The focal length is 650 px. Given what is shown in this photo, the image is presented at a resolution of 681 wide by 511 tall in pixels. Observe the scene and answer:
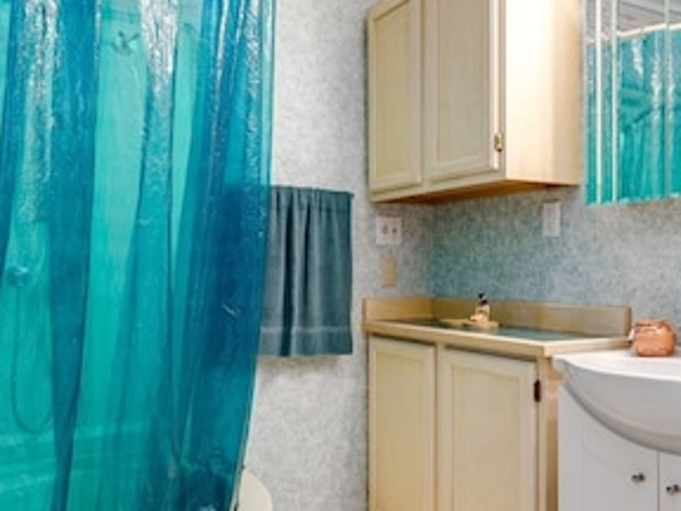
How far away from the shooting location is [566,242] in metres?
2.24

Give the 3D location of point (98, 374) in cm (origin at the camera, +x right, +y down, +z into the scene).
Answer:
(-41, 20, 107)

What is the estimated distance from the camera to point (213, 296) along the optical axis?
1.38 metres

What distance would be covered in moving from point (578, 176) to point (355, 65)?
1.06m

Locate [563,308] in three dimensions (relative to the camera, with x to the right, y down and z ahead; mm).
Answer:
(756, 183, 2223)

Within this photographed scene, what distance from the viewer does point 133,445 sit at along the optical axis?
1132 mm

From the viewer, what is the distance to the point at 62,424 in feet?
3.27

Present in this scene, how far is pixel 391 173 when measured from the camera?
255 centimetres

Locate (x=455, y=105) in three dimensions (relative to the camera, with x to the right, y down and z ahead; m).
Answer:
(0.39, -0.51, 2.22)

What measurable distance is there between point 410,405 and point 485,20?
1.36 m

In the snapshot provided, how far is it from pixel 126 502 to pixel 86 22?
32.2 inches

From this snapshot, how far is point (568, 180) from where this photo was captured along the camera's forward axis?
2.14 meters

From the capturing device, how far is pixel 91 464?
3.49 ft

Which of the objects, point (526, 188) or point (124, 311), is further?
point (526, 188)

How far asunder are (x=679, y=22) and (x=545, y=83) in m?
0.40

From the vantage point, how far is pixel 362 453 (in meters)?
2.70

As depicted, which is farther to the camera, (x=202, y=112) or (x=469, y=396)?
(x=469, y=396)

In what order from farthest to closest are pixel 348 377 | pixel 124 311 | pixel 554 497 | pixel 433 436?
pixel 348 377 → pixel 433 436 → pixel 554 497 → pixel 124 311

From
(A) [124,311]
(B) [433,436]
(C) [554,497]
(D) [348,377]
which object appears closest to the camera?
(A) [124,311]

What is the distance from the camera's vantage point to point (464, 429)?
82.3 inches

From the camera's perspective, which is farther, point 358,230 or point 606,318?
point 358,230

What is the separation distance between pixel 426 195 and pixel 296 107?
0.62 meters

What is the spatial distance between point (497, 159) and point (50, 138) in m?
1.42
